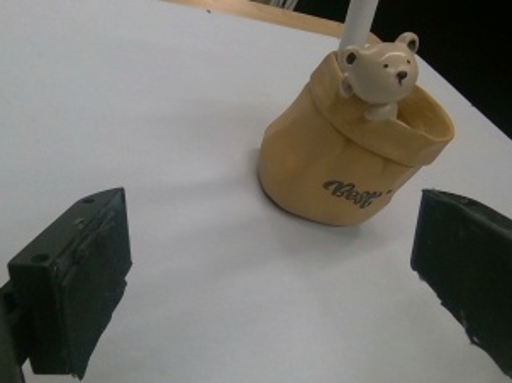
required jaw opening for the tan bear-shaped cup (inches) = 3.7
